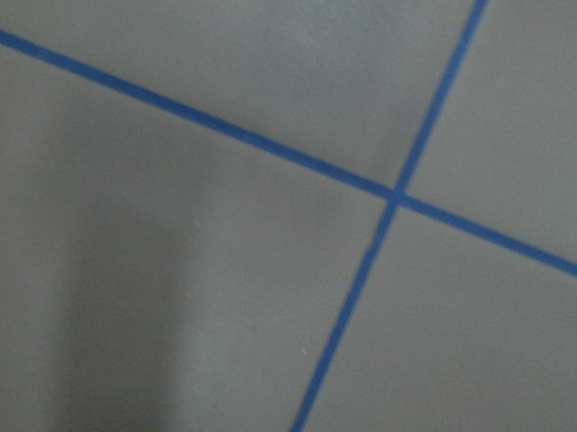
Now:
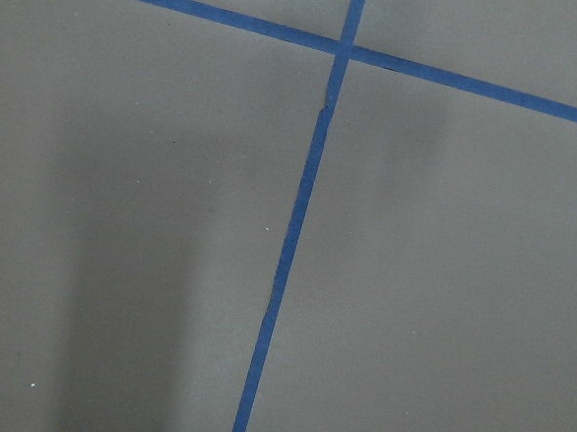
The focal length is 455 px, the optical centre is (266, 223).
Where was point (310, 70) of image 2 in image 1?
[363, 211]
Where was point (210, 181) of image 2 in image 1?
[257, 303]
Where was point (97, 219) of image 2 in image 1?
[146, 330]
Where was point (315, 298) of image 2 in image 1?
[342, 421]
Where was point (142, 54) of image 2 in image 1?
[209, 179]
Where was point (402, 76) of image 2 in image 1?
[445, 225]
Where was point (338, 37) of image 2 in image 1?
[391, 187]
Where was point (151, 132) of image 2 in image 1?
[208, 252]
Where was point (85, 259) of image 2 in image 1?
[129, 366]
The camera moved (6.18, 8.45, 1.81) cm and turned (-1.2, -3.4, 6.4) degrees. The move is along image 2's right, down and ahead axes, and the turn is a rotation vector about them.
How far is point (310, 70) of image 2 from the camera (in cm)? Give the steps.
Match in image 1: (363, 211)
Lens distortion: small
Without the rotation = (363, 211) rotated by (1.2, 3.4, -6.4) degrees = (389, 189)
Parallax in y = 189 - 70 = 119 px
Pixels from centre = 189 - 223 = -34 px
Depth = (focal length × move down - pixels from centre × move ahead) / parallax = (455 × 8.45 - (-34) × 1.81) / 119 = (3844.75 - (-61.54)) / 119 = 3906.29 / 119 = 32.8 cm
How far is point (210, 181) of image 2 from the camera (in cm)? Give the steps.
Match in image 1: (257, 303)
Lens distortion: small
Without the rotation = (257, 303) rotated by (1.2, 3.4, -6.4) degrees = (292, 292)
Parallax in y = 292 - 181 = 111 px
Pixels from centre = 292 - 223 = 69 px
Depth = (focal length × move down - pixels from centre × move ahead) / parallax = (455 × 8.45 - 69 × 1.81) / 111 = (3844.75 - 124.89) / 111 = 3719.86 / 111 = 33.5 cm
